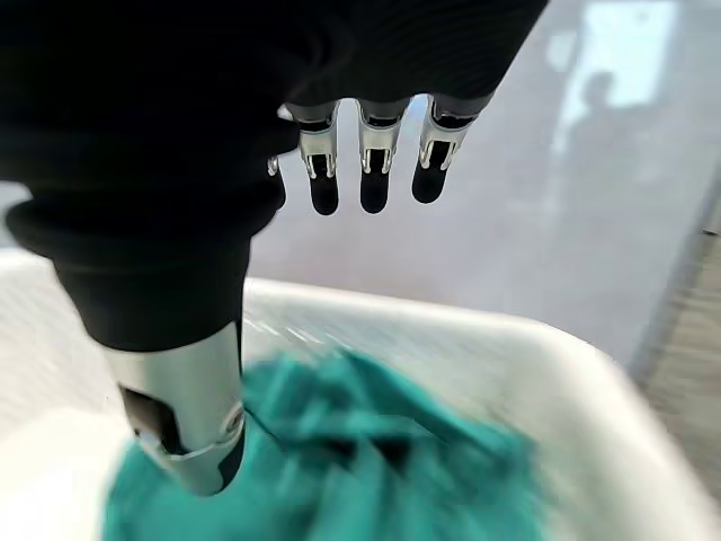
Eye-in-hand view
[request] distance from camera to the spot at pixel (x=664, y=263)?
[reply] roughly 39.3 cm
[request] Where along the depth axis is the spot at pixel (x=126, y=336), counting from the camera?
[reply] roughly 6.7 cm
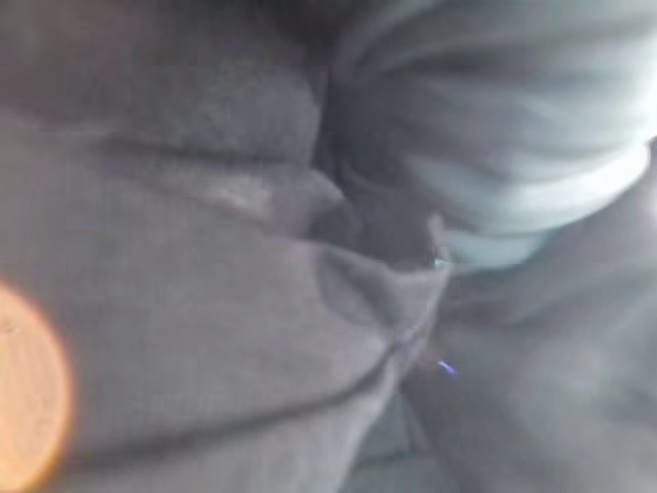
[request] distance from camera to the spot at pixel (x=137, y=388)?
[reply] roughly 6.8 cm
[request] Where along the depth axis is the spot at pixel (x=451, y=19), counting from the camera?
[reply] roughly 7.1 cm
